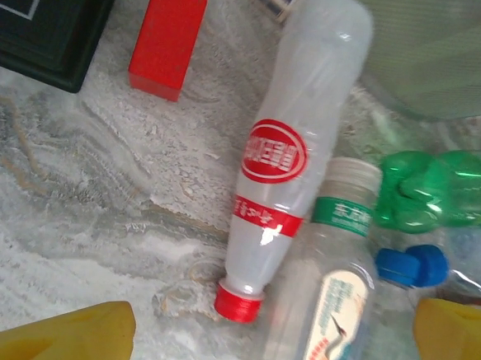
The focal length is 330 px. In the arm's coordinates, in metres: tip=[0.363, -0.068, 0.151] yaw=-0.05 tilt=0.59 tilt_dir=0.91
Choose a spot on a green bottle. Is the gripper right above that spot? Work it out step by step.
Green bottle: at (450, 189)
Spot straight below the gripper: (200, 254)
Error right in the image: about 0.162 m
Error up in the image: about 0.045 m
Image right, in the arm's axes = (cos(yaw), sin(yaw)) = (cos(-0.05), sin(-0.05)) = (0.999, -0.050)
Image up, in the arm's axes = (-sin(yaw), cos(yaw)) = (0.050, 0.999)
Move = error right * image right + error up * image up = 0.162 * (0.999, -0.050) + 0.045 * (0.050, 0.999) = (0.164, 0.037) m
Goal = tip + move = (0.363, -0.068) + (0.164, 0.037) = (0.527, -0.031) m
Length of the move = sqrt(0.164^2 + 0.037^2) = 0.168 m
Lined up (within 0.02 m)? 0.168 >= 0.02, so no
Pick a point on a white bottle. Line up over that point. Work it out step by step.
White bottle: at (280, 156)
Spot straight below the gripper: (200, 254)
Error right in the image: about 0.036 m
Error up in the image: about 0.061 m
Image right, in the arm's axes = (cos(yaw), sin(yaw)) = (cos(-0.05), sin(-0.05)) = (0.999, -0.050)
Image up, in the arm's axes = (-sin(yaw), cos(yaw)) = (0.050, 0.999)
Move = error right * image right + error up * image up = 0.036 * (0.999, -0.050) + 0.061 * (0.050, 0.999) = (0.039, 0.059) m
Goal = tip + move = (0.363, -0.068) + (0.039, 0.059) = (0.402, -0.009) m
Length of the move = sqrt(0.039^2 + 0.059^2) = 0.071 m
Lined up to begin with (within 0.02 m)? 0.071 >= 0.02, so no
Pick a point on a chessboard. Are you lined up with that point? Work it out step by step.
Chessboard: at (45, 32)
Spot straight below the gripper: (200, 254)
Error right in the image: about -0.081 m
Error up in the image: about 0.115 m
Image right, in the arm's axes = (cos(yaw), sin(yaw)) = (cos(-0.05), sin(-0.05)) = (0.999, -0.050)
Image up, in the arm's axes = (-sin(yaw), cos(yaw)) = (0.050, 0.999)
Move = error right * image right + error up * image up = -0.081 * (0.999, -0.050) + 0.115 * (0.050, 0.999) = (-0.075, 0.119) m
Goal = tip + move = (0.363, -0.068) + (-0.075, 0.119) = (0.288, 0.051) m
Length of the move = sqrt((-0.075)^2 + 0.119^2) = 0.141 m
Lined up (within 0.02 m)? 0.141 >= 0.02, so no
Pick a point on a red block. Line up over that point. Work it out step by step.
Red block: at (167, 44)
Spot straight below the gripper: (200, 254)
Error right in the image: about -0.025 m
Error up in the image: about 0.124 m
Image right, in the arm's axes = (cos(yaw), sin(yaw)) = (cos(-0.05), sin(-0.05)) = (0.999, -0.050)
Image up, in the arm's axes = (-sin(yaw), cos(yaw)) = (0.050, 0.999)
Move = error right * image right + error up * image up = -0.025 * (0.999, -0.050) + 0.124 * (0.050, 0.999) = (-0.019, 0.125) m
Goal = tip + move = (0.363, -0.068) + (-0.019, 0.125) = (0.344, 0.057) m
Length of the move = sqrt((-0.019)^2 + 0.125^2) = 0.126 m
Lined up to begin with (within 0.02 m)? 0.126 >= 0.02, so no
